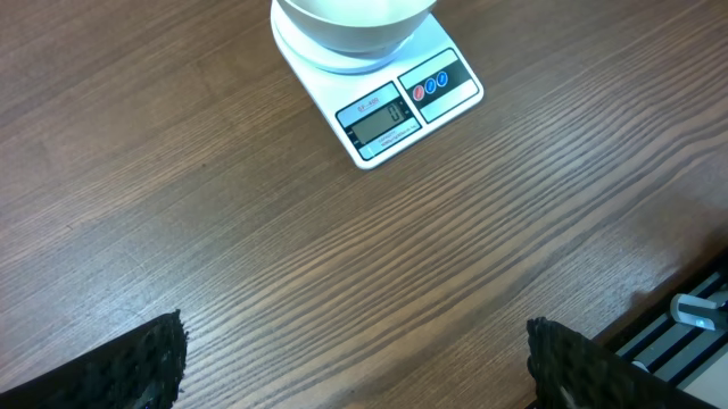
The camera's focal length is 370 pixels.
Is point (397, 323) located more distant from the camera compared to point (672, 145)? No
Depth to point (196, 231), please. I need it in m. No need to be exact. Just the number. 0.34
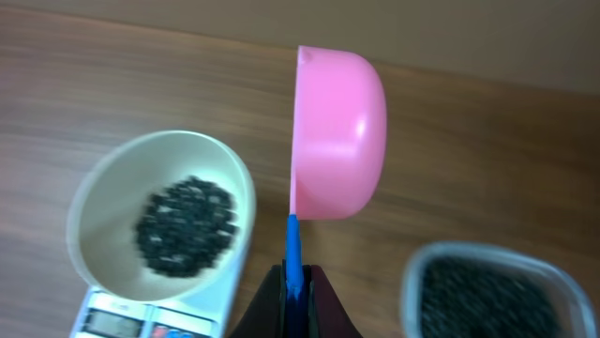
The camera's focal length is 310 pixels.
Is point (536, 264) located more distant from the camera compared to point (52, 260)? No
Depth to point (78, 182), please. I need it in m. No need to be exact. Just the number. 0.41
